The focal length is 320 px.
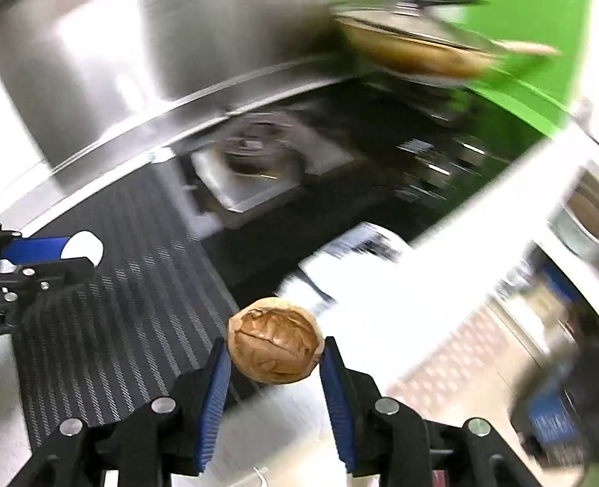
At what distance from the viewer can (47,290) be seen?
13.5 centimetres

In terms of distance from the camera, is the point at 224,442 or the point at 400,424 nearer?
the point at 400,424

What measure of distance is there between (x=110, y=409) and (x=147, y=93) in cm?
50.0

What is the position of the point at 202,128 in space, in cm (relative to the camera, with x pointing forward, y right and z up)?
(55.0, -18.0, 22.3)

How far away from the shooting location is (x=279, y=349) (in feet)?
0.37

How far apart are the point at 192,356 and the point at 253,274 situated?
10.7 cm

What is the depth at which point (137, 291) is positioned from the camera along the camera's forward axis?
0.33 m

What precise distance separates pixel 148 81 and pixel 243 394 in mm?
515

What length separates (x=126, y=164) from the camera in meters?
0.51

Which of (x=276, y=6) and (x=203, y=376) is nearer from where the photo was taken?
(x=203, y=376)

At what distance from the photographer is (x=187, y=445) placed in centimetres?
6.1

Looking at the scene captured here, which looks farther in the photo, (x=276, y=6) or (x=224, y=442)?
(x=276, y=6)

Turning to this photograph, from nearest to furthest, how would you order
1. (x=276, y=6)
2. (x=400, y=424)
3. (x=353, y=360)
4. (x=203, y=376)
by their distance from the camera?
(x=400, y=424), (x=203, y=376), (x=353, y=360), (x=276, y=6)

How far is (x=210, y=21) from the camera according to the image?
0.44 meters

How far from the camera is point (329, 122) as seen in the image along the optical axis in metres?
0.51

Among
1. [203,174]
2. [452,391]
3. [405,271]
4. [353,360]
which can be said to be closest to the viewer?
[353,360]

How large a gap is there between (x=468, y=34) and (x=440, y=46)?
233mm

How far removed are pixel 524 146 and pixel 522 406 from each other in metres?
0.86

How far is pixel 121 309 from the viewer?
313 mm

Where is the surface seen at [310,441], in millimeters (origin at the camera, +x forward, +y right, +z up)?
(229, 12, -167)

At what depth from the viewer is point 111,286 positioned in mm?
335

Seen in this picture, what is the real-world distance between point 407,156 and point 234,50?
1.218ft

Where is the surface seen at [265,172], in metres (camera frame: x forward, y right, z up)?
(0.423, -0.046, 0.097)
